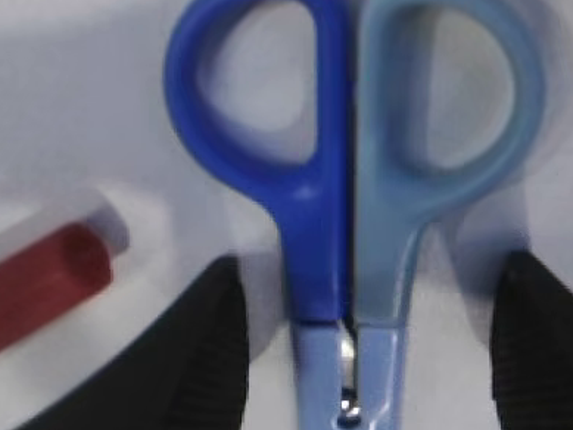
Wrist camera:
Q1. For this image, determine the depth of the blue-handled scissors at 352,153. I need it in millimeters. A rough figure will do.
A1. 105 millimeters

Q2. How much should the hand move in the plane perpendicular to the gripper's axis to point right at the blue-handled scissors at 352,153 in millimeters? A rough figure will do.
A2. Left 2 millimeters, up 26 millimeters

